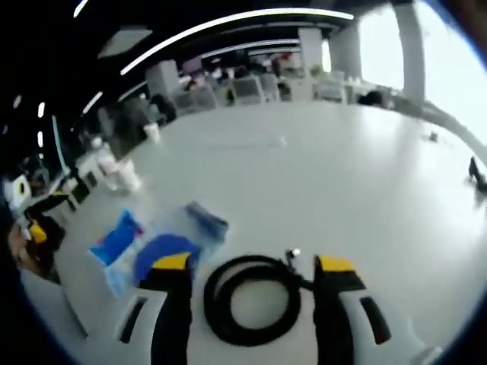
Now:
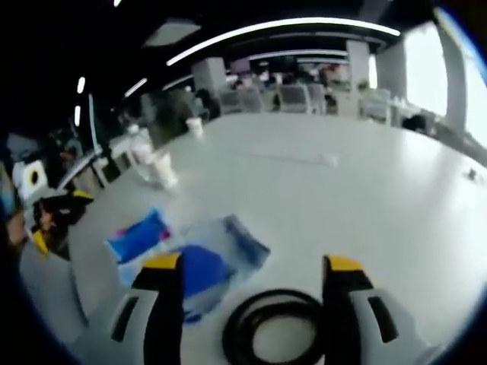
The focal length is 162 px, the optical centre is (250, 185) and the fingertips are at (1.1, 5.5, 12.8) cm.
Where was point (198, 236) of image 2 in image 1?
[164, 225]
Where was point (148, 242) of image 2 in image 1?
[126, 242]
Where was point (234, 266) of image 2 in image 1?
[200, 244]
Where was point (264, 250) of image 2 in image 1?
[223, 223]
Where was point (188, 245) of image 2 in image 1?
[159, 236]
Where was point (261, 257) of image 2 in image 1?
[221, 230]
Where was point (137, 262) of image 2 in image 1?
[119, 262]
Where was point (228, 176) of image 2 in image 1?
[187, 170]
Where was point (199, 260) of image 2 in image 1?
[170, 245]
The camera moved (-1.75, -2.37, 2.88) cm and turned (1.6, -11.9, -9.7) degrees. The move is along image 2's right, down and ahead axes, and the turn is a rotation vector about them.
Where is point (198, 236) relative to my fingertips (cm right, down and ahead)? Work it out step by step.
In image 1: (164, 225)
Lens distortion: significant, but it mostly cancels in the depth
Corrected for the turn = (164, 225) rotated by (-1.6, 11.9, 9.7) degrees = (198, 215)
Disparity in y = 215 - 236 = -21 px
Pixels from centre = 215 - 185 = 30 px
Depth = (focal length × move down - pixels from centre × move ahead) / disparity = (162 × (-2.37) - 30 × 2.88) / (-21) = (-383.94 - 86.4) / (-21) = -470.34 / (-21) = 22.4 cm
Right of the camera ≈ -7.7 cm
Down from the camera ≈ 7.6 cm
Offset = (right, down, depth) - fingertips = (-7.7, 7.6, 22.4) - (1.1, 5.5, 12.8) = (-8.8, 2.1, 9.6) cm
If I closed now, would that point be between the fingertips? no
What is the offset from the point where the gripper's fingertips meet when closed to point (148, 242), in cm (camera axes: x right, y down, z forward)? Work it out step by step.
In image 1: (126, 242)
Lens distortion: too large to triangulate
Depth by eye ≈ 22.5 cm
Right of the camera ≈ -17.3 cm
Down from the camera ≈ 9.7 cm
Offset = (right, down, depth) - fingertips = (-17.3, 9.7, 22.5) - (1.1, 5.5, 12.8) = (-18.4, 4.2, 9.7) cm
If I closed now, would that point be between the fingertips? no
